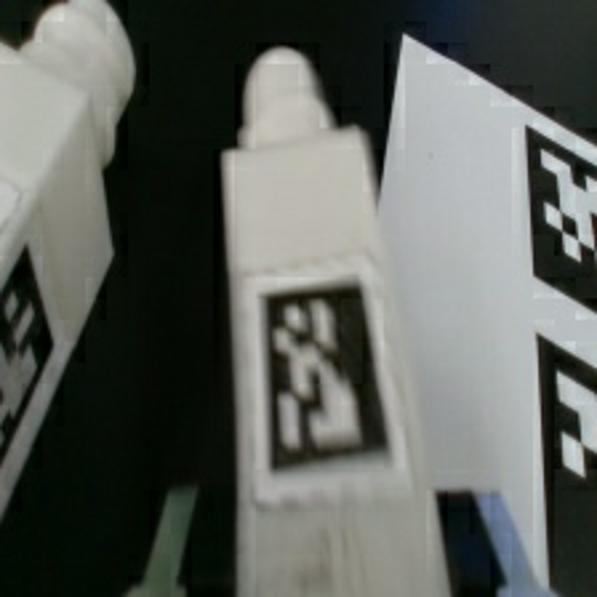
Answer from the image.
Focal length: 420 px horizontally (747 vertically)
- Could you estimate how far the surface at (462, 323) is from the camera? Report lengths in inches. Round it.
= 5
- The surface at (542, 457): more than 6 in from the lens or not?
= Nope.
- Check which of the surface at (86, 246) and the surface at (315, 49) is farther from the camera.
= surface at (315, 49)
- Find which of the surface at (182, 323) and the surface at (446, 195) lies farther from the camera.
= surface at (446, 195)
